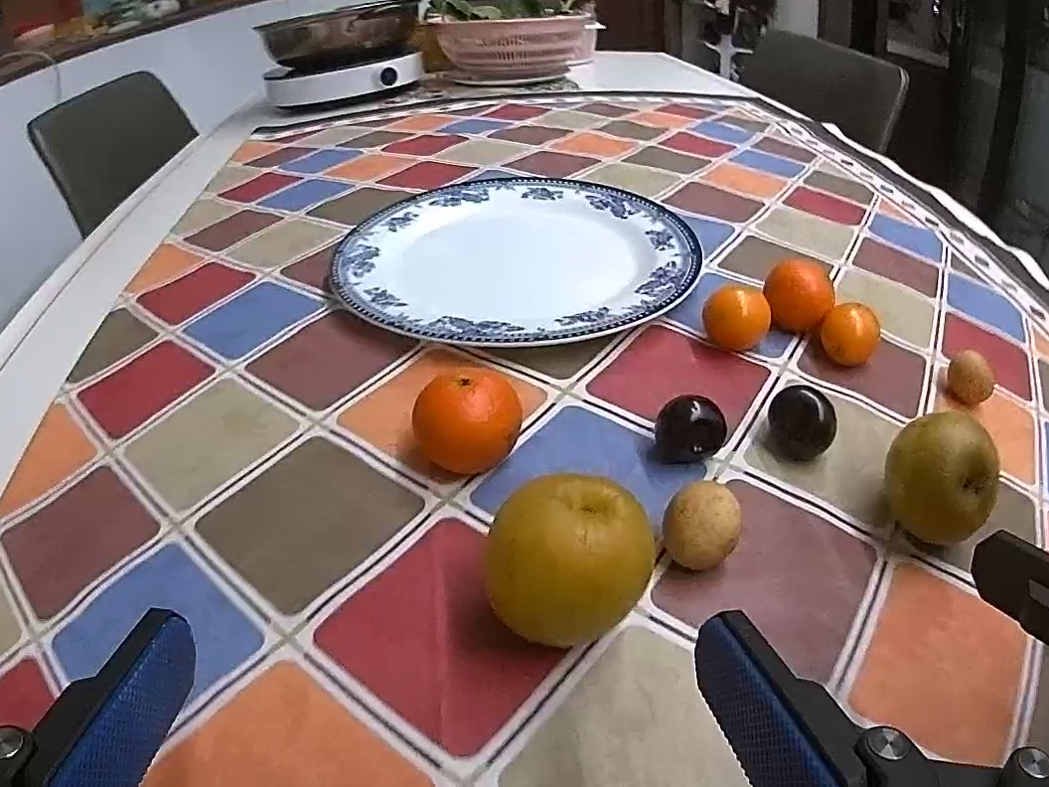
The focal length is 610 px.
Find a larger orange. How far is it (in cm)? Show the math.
Location: (465, 414)
Edge pixels: (415, 438), (520, 403)
Span in the image = sqrt((520 - 415)^2 + (438 - 403)^2) = 111 px
True span ≈ 4.0 cm
Distance from the camera = focal length * true span / span in the image = 610 * 4.0 / 111 = 22.0 cm
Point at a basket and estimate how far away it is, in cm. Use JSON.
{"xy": [499, 47], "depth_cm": 70.4}
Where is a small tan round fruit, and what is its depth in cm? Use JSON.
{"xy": [702, 513], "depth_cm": 17.6}
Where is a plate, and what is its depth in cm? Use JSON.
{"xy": [482, 261], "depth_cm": 34.7}
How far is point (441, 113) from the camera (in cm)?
66.3
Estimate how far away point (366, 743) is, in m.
0.157
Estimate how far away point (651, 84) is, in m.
0.761
